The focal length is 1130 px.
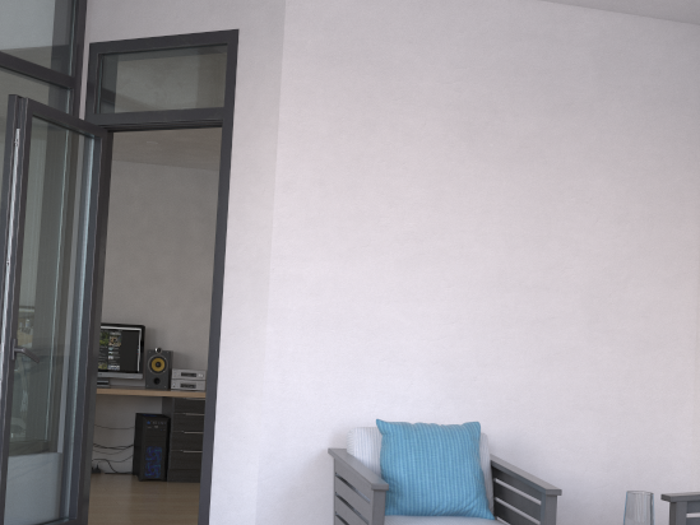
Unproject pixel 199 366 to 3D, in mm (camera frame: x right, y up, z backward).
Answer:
(-1332, -919, -9947)

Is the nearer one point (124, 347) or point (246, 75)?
point (246, 75)

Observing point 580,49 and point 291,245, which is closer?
point 291,245

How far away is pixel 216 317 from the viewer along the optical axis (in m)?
5.30

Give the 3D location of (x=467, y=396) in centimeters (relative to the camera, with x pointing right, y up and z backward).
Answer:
(57, -65, -548)

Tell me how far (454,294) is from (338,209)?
71 centimetres

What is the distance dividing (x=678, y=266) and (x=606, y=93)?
0.97 metres

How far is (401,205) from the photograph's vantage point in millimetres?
5418

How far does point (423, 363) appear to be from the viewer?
213 inches

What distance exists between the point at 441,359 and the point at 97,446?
501 centimetres

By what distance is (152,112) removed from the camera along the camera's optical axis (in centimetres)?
557

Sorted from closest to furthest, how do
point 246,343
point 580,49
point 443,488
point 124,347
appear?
point 443,488, point 246,343, point 580,49, point 124,347

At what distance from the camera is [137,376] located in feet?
31.4

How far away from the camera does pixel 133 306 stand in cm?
978

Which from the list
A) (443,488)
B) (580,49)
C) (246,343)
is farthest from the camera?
(580,49)

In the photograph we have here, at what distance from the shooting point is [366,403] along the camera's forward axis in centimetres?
531

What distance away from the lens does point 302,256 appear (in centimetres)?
525

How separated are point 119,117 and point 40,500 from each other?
6.28 feet

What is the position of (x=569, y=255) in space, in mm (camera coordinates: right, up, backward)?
(1095, 34, -5697)

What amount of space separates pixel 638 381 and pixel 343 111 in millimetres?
2040

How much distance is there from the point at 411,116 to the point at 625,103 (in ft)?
3.87

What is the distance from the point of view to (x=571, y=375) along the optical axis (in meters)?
5.67

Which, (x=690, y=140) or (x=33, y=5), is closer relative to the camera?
(x=33, y=5)
